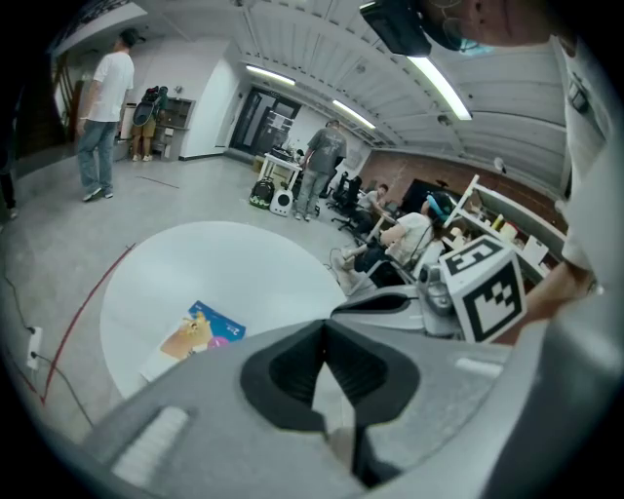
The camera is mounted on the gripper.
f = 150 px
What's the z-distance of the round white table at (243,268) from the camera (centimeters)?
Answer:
30.9cm
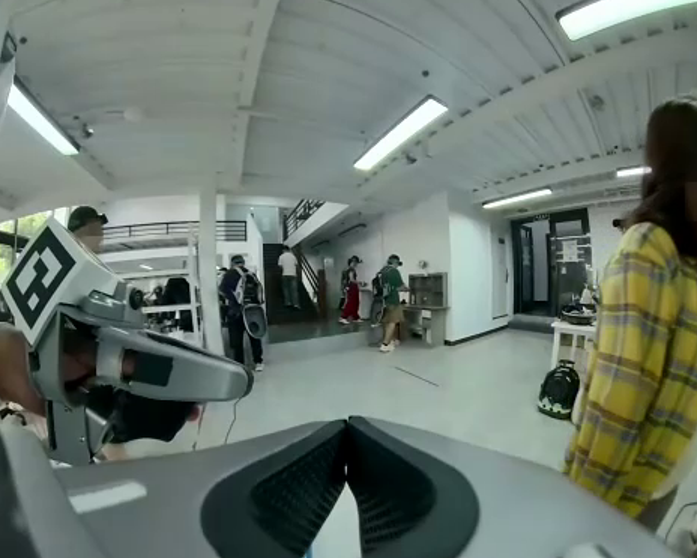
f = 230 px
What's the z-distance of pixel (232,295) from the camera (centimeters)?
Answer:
315.4cm
